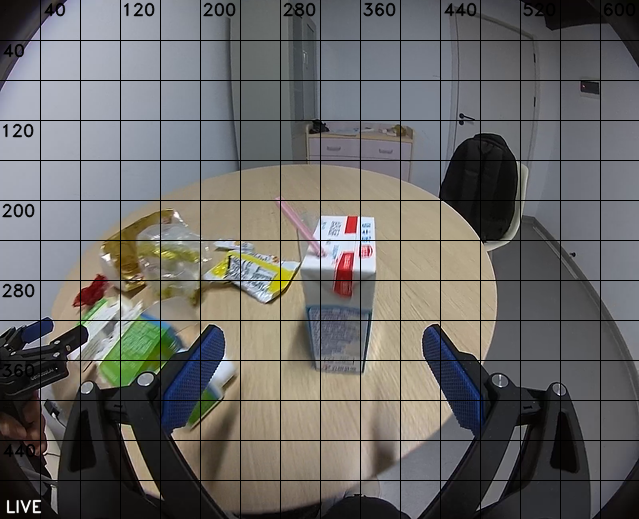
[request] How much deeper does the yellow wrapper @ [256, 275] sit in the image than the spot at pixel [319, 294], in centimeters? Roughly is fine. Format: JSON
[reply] {"estimate_cm": 13}
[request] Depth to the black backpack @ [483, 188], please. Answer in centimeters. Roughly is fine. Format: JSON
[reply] {"estimate_cm": 81}
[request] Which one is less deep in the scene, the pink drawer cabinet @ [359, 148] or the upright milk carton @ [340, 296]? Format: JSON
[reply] {"estimate": "upright milk carton"}
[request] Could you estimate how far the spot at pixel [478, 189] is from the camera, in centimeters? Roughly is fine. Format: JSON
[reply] {"estimate_cm": 84}
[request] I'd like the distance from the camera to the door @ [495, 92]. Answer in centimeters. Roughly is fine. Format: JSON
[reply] {"estimate_cm": 145}
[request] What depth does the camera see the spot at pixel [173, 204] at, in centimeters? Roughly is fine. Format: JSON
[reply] {"estimate_cm": 53}
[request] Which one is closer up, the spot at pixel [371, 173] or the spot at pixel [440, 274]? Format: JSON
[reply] {"estimate": "spot at pixel [440, 274]"}
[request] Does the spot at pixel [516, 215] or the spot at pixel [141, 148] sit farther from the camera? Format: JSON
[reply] {"estimate": "spot at pixel [516, 215]"}
